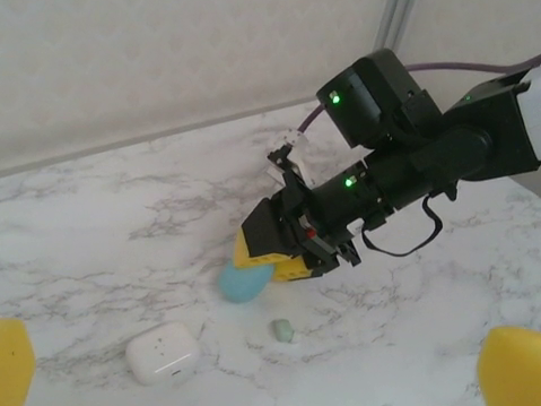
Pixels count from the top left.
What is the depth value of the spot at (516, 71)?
About 318 millimetres.

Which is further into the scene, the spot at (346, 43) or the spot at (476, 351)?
My answer is the spot at (346, 43).

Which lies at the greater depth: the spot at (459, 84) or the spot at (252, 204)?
The spot at (459, 84), it's more distant.

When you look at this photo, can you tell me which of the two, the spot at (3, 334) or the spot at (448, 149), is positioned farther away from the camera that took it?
The spot at (448, 149) is the more distant one.

